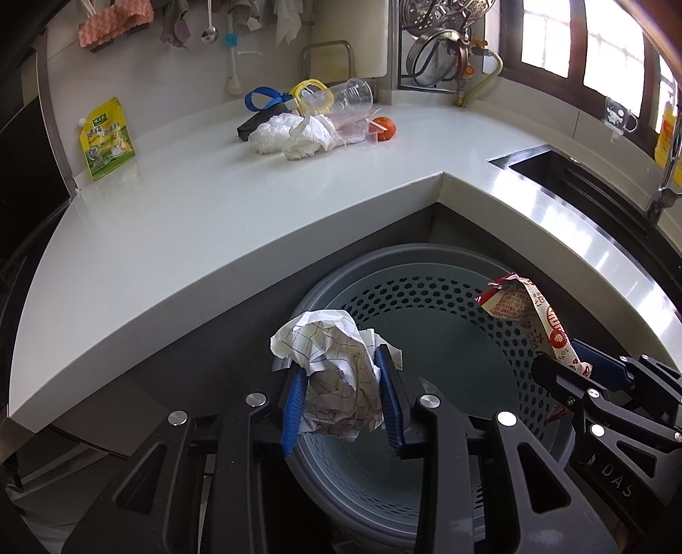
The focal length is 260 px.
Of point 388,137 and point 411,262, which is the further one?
point 388,137

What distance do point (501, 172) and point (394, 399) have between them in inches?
11.51

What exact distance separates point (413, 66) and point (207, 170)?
500 mm

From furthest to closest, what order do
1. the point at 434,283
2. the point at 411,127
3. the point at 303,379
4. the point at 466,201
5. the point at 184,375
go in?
the point at 411,127
the point at 434,283
the point at 466,201
the point at 184,375
the point at 303,379

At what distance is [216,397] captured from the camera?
0.216m

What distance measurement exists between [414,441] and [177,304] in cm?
14.6

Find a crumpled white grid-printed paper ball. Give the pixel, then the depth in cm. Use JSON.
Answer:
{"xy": [337, 375], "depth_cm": 10.3}

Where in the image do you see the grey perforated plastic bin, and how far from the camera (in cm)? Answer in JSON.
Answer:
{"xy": [431, 298], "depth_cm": 29.3}

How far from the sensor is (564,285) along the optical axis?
172mm

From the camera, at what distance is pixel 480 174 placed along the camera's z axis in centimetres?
23.5

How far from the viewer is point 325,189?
203 mm

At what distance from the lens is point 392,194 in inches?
8.07

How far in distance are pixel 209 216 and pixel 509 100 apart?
81.5 centimetres

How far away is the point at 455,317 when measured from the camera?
29.8 centimetres

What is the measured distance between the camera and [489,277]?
0.242 metres

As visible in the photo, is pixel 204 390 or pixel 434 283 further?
pixel 434 283

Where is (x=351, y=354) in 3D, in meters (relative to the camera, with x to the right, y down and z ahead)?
(0.004, 0.029, 0.106)

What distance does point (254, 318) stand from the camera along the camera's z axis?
0.655 ft

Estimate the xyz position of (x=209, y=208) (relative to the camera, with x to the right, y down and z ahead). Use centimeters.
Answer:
(-11.2, -6.5, 19.4)
